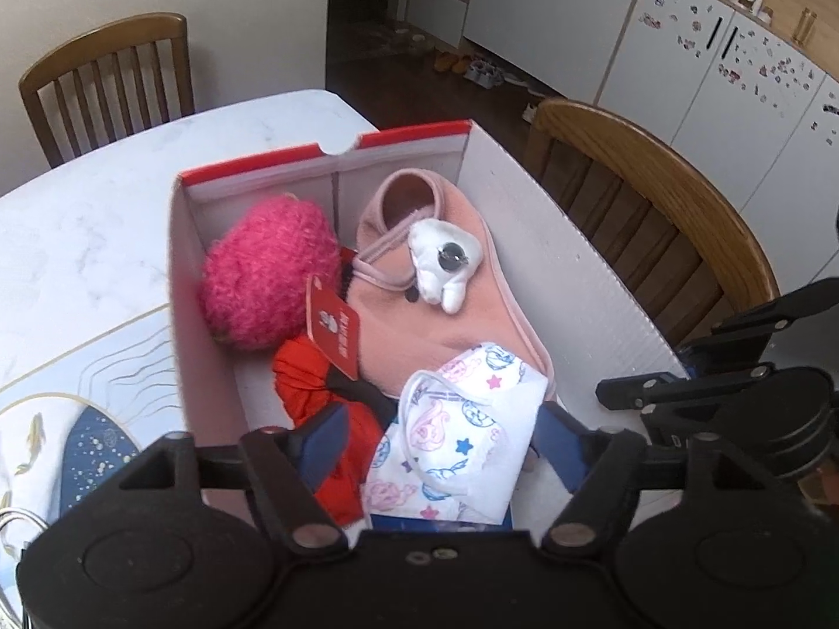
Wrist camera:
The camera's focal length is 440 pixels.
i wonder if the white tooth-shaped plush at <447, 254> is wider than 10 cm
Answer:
nope
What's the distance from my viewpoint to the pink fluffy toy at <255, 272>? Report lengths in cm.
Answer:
Around 20.8 cm.
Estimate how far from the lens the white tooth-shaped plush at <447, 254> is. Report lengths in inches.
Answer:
10.3 in or so.
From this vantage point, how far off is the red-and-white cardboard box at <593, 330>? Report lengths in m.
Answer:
About 0.240 m.
